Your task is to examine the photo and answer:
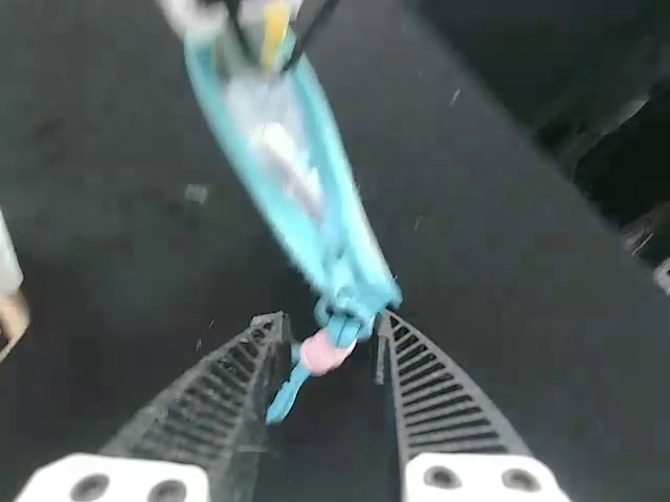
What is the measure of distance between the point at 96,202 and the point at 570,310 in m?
0.369

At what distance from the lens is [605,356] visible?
38.4 centimetres

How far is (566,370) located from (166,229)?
31.2cm

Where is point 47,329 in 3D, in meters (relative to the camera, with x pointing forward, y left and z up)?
(0.264, 0.165, -0.044)

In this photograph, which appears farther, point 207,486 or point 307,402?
point 307,402

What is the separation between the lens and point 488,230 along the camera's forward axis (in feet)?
1.337

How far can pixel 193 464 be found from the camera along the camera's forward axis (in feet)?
0.263

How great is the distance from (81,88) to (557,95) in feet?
1.970

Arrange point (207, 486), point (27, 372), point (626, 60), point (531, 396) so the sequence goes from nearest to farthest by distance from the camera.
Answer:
point (207, 486)
point (27, 372)
point (531, 396)
point (626, 60)

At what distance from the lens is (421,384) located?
102mm

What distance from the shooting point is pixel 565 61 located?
63.5 centimetres

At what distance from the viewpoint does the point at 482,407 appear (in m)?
0.095

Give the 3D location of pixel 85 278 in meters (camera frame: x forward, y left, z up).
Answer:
(0.283, 0.154, -0.016)

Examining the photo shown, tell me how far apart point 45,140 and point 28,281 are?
4.02 inches

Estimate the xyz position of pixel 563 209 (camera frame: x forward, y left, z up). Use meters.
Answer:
(0.453, -0.210, 0.040)

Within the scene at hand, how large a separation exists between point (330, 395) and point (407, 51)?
0.364m

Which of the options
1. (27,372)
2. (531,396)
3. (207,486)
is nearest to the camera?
(207,486)

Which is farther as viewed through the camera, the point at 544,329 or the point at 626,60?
the point at 626,60

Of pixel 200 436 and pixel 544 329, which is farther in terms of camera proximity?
pixel 544 329

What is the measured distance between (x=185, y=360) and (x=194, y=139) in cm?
16.7

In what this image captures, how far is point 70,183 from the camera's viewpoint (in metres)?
0.307

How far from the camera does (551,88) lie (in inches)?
26.27

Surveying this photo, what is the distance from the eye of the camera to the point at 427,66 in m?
0.490
